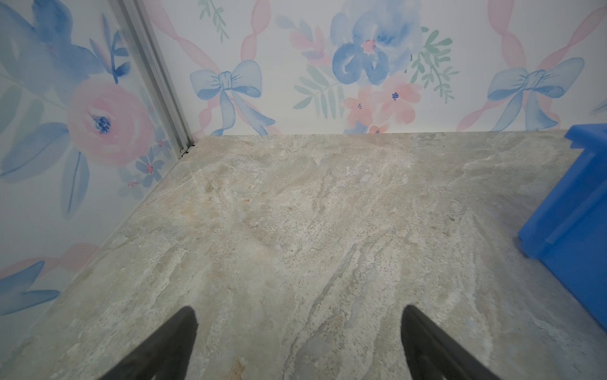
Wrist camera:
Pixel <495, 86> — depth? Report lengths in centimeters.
About 39.8 centimeters.
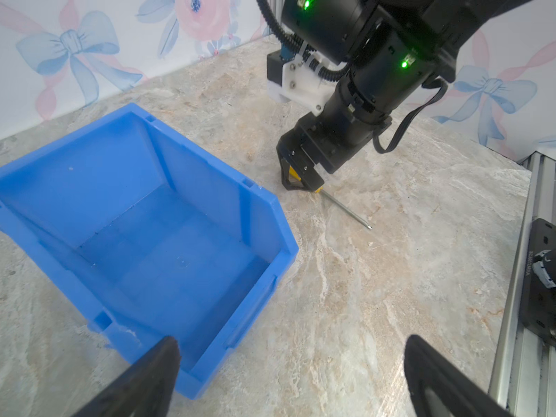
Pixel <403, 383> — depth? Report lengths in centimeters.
About 23.9 centimeters.
